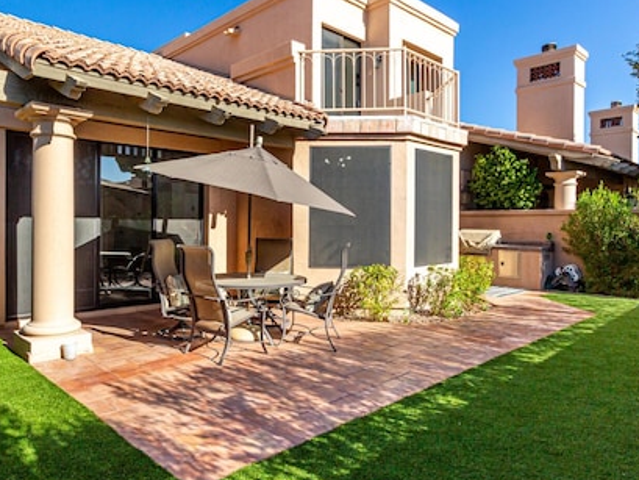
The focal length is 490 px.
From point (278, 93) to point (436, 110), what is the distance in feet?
12.3

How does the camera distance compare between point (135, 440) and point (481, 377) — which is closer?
point (135, 440)

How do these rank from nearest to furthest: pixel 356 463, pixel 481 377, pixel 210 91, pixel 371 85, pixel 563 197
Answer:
1. pixel 356 463
2. pixel 481 377
3. pixel 210 91
4. pixel 371 85
5. pixel 563 197

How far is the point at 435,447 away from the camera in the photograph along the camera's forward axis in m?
4.13

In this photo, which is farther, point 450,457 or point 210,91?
point 210,91

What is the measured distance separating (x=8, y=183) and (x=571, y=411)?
8.64 m

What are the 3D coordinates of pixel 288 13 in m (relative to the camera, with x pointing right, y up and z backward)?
(-0.80, 5.57, -12.05)

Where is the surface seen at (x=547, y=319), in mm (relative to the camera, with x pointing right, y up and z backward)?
(4294, -1514, -10051)

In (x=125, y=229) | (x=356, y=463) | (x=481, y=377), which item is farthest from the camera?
(x=125, y=229)

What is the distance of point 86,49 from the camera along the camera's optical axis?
7010mm

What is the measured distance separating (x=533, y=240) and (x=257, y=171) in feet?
36.8

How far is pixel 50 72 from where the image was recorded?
18.0 ft

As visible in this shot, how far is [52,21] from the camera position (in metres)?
10.3

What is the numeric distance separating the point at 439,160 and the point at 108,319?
23.6 feet

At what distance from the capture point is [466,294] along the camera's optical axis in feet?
33.3

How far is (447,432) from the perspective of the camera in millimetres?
4459

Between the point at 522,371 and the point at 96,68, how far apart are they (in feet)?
21.4

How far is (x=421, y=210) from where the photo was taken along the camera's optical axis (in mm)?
9925

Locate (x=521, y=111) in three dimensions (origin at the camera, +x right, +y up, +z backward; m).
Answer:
(8.69, 5.62, -22.75)

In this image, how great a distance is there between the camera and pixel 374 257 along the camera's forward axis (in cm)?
952

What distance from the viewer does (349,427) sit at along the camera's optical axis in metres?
4.46

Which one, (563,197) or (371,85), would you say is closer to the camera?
(371,85)

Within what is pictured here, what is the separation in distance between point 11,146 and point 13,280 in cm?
233
